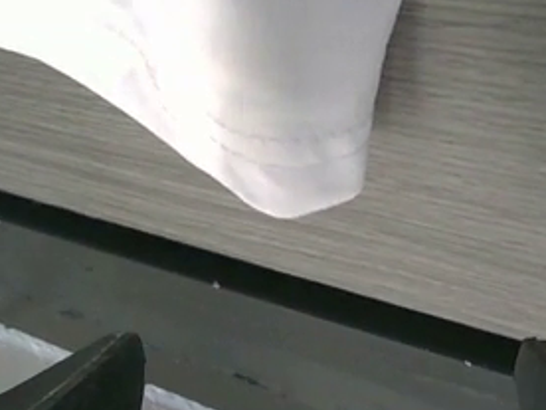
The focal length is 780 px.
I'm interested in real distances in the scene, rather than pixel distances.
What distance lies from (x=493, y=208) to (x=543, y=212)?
11 mm

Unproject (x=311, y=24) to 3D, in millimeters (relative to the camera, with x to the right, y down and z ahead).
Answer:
(7, -31, 134)

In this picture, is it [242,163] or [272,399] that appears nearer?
[242,163]

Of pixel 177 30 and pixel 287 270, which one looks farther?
pixel 287 270

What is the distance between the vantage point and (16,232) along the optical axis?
31.8 cm

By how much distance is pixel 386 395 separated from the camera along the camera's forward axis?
10.26 inches

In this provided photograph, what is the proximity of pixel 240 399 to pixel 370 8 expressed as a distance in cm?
22.6

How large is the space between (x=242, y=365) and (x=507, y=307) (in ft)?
0.443

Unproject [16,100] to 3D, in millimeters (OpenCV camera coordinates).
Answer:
(-76, -31, 241)

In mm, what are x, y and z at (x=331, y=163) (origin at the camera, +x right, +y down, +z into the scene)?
(11, -8, 149)

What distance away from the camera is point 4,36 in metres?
0.189

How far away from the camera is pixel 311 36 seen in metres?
0.136

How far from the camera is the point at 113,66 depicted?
17.0 cm

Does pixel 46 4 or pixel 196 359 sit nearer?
pixel 46 4

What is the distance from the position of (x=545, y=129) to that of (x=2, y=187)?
0.697 ft

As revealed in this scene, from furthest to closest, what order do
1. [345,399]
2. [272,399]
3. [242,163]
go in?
1. [272,399]
2. [345,399]
3. [242,163]

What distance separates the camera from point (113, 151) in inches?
9.26

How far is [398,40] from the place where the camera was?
0.149 m

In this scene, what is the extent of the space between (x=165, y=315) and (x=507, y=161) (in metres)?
0.181

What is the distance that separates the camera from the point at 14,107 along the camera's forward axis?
0.805 feet

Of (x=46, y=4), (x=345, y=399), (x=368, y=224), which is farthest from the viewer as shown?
(x=345, y=399)

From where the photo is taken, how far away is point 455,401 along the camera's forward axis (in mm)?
242

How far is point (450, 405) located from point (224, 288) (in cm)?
8.5
